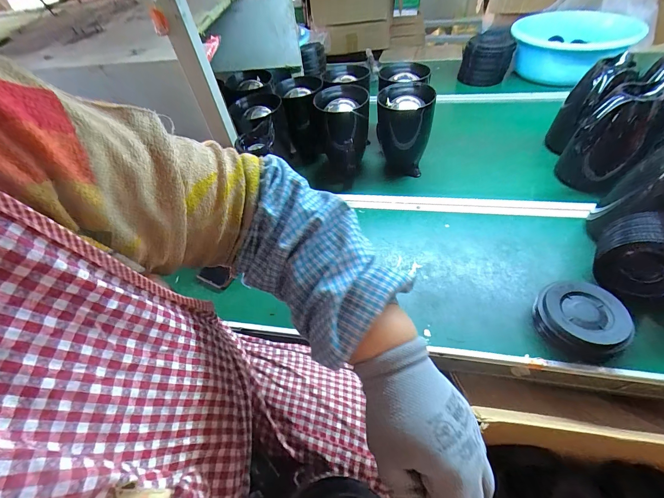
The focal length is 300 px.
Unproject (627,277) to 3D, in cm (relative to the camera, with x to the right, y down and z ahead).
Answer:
(49.3, 4.8, 49.2)

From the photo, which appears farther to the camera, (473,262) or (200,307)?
(473,262)

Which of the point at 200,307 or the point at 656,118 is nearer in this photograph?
the point at 200,307

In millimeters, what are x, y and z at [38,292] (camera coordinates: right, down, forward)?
(-153, 23, 154)

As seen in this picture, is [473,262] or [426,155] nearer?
[473,262]

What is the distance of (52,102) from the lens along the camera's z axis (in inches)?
6.67

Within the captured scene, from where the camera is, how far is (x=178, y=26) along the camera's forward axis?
45.1 cm

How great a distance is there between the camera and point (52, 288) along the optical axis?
6.22 inches

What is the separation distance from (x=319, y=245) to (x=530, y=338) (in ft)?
1.472

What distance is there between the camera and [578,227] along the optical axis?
0.627 m

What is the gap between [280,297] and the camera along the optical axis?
11.04 inches

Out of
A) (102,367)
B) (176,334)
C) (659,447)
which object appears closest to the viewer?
(102,367)

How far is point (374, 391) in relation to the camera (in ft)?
0.696

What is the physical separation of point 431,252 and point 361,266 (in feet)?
1.370

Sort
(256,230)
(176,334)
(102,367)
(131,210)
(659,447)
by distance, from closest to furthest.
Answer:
(102,367)
(131,210)
(176,334)
(256,230)
(659,447)

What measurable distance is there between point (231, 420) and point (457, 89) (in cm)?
133.7

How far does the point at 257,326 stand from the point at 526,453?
1.771 feet

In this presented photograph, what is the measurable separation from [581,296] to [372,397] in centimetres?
45.8

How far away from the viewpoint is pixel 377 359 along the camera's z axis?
21.4 centimetres

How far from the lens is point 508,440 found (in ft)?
1.733

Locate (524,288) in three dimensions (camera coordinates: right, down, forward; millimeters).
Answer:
(358, 74, 548)

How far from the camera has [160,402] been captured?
0.200 metres

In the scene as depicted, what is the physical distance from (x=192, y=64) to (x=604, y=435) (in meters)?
0.851
